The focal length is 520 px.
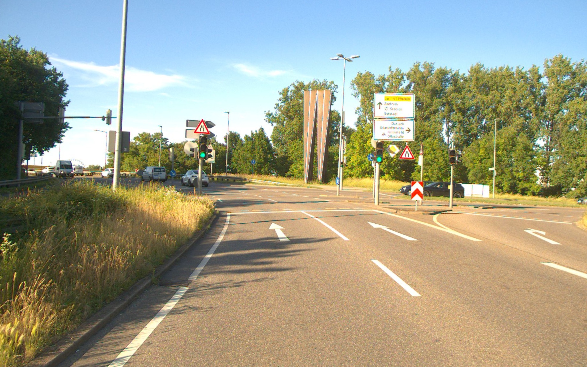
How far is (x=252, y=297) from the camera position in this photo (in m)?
6.75

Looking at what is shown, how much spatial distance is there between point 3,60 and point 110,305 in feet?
123

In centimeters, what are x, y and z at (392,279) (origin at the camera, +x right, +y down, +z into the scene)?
(150, 140, 785)

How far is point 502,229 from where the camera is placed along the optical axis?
16311 mm

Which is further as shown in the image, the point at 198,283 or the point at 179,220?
the point at 179,220

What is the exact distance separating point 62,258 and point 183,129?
19584 mm

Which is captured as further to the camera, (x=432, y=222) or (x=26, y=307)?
(x=432, y=222)

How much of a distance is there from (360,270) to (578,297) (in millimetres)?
3258

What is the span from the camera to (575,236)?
1557 cm

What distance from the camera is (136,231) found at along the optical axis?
10281 millimetres

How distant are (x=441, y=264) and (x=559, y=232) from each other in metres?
9.66

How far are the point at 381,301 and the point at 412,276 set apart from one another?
1.74 metres

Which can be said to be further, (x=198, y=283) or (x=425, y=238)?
(x=425, y=238)

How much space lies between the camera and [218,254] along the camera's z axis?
10.6 m

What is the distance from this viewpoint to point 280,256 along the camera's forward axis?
1036 cm

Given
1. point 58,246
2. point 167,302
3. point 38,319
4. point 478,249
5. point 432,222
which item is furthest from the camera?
point 432,222

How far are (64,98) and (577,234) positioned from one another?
47.0 m

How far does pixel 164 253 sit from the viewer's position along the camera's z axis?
9.38m

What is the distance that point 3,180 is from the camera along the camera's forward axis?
4563 centimetres

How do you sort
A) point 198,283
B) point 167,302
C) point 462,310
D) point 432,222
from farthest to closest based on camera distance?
1. point 432,222
2. point 198,283
3. point 167,302
4. point 462,310

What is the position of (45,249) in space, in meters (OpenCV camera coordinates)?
(-3.04, 0.77, 6.40)

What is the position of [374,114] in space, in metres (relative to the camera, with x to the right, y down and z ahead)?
(4.34, -3.54, 27.67)

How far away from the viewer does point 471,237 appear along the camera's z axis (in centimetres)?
1360
